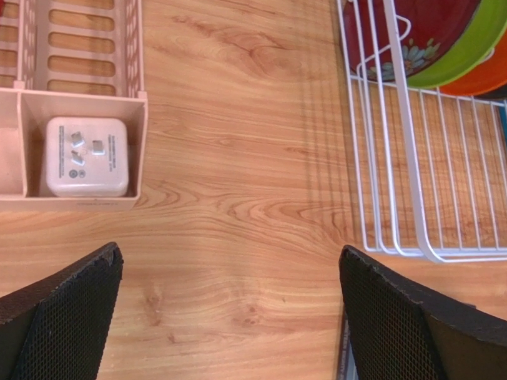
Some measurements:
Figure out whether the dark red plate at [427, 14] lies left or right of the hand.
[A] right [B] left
A
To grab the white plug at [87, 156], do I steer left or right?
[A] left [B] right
A
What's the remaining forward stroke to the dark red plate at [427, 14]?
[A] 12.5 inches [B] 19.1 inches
A
